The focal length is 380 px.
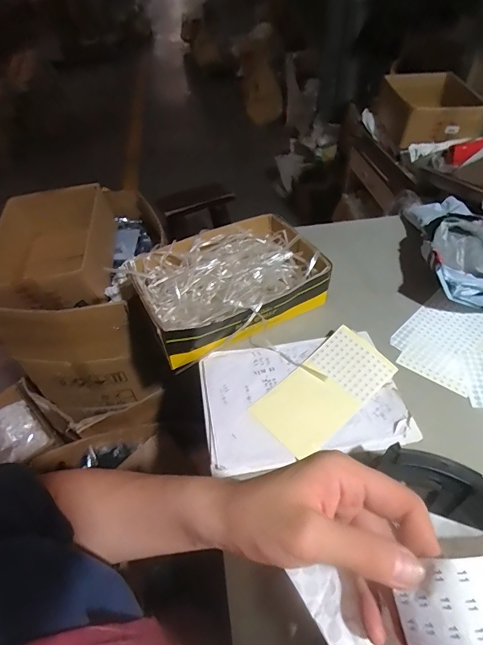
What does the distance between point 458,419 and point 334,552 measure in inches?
20.01

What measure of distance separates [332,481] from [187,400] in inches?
34.27

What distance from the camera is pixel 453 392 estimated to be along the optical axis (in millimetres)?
635

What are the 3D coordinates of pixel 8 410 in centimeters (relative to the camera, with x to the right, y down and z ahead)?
(-76.6, 28.9, 123.3)

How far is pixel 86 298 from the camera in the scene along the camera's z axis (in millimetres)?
837

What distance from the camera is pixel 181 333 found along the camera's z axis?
2.080 feet

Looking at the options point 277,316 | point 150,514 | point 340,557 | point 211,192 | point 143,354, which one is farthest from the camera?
point 211,192

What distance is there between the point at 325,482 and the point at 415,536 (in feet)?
0.181

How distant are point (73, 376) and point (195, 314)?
435 mm

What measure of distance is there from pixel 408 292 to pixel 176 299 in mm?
619

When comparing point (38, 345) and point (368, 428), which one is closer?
point (368, 428)

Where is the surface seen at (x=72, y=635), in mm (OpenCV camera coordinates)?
(-89, 166, 199)

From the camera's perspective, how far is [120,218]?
1083mm

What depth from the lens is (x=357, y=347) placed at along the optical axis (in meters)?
0.669

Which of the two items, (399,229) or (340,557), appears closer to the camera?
(340,557)

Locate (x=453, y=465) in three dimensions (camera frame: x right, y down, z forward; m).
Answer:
(0.265, 0.178, 0.469)

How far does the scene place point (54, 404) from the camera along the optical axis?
105.1 cm

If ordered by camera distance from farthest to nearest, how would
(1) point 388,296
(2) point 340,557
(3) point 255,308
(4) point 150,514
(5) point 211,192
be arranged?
1. (5) point 211,192
2. (1) point 388,296
3. (3) point 255,308
4. (4) point 150,514
5. (2) point 340,557

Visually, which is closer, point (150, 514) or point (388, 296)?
point (150, 514)

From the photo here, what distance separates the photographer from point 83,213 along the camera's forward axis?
1.026 m

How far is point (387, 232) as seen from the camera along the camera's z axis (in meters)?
0.917

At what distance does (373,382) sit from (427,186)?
2.635 ft

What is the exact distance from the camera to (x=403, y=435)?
57.2 centimetres
